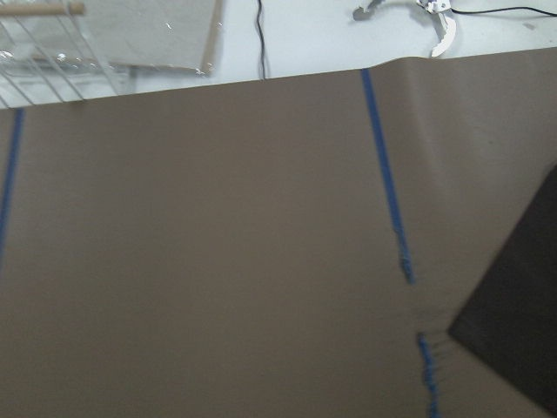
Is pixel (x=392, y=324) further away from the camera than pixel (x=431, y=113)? Nope.
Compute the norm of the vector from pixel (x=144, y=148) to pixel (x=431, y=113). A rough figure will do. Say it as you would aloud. Thirty-two centimetres.
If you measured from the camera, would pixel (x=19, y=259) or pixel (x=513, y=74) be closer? Pixel (x=19, y=259).
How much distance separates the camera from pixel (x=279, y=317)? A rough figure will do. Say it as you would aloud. Thirty-nine centimetres.
